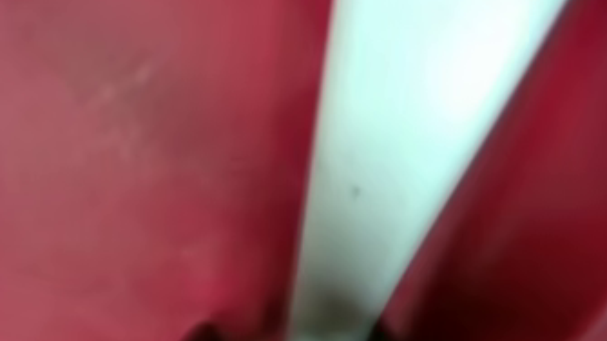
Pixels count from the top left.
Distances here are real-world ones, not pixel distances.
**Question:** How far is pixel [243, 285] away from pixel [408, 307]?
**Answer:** Roughly 1.0 in.

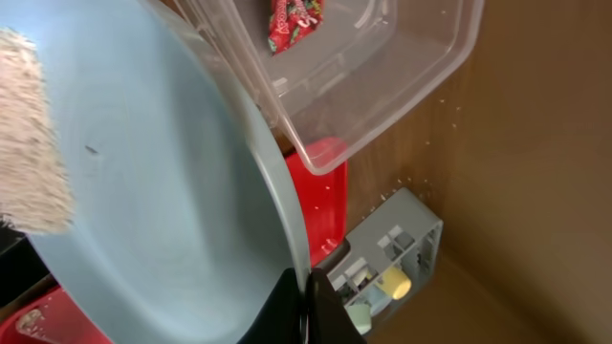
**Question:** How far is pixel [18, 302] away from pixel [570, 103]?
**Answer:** Roughly 26.2 in.

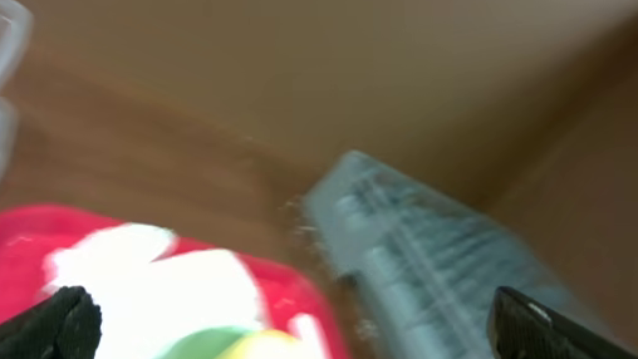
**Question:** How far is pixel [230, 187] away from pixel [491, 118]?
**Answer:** Roughly 23.5 in.

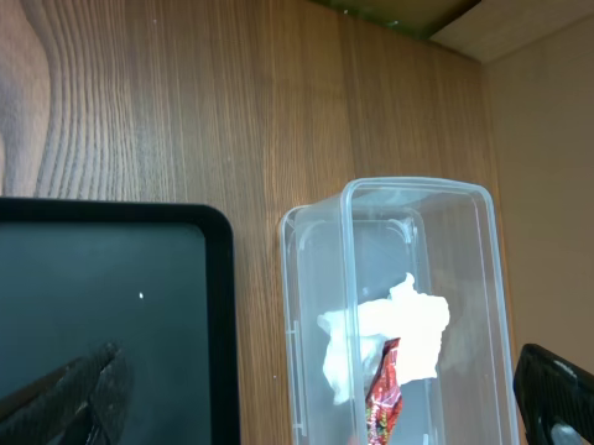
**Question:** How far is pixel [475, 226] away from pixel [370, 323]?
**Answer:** Roughly 6.0 in.

